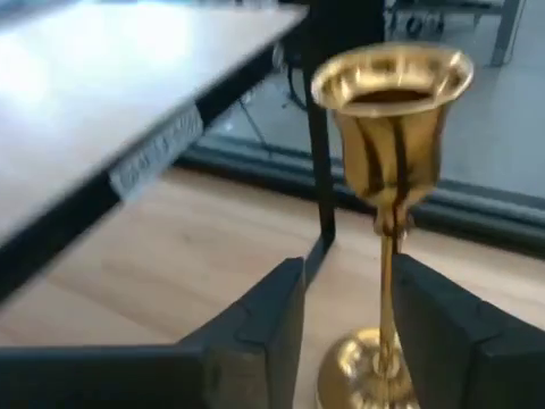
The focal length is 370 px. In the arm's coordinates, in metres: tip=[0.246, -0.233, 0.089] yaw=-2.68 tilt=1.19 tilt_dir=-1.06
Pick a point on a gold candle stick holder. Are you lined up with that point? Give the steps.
Gold candle stick holder: pixel (393, 125)
Spot straight below the gripper: (358, 395)
Offset right in the image ≈ 0.011 m
Offset up in the image ≈ 0.006 m
Image right, in the arm's axes = (cos(yaw), sin(yaw)) = (cos(-2.68), sin(-2.68)) = (-0.895, -0.445)
Image up, in the arm's axes = (-sin(yaw), cos(yaw)) = (0.445, -0.895)
Move = offset right × image right + offset up × image up = 0.011 × (-0.895, -0.445) + 0.006 × (0.445, -0.895) = (-0.007, -0.010) m
Target = tip + move = (0.246, -0.233) + (-0.007, -0.010) = (0.239, -0.243) m
Distance to move = √((-0.007)² + (-0.010)²) = 0.012 m
Lined up (within 0.02 m)? 0.012 < 0.02, so yes
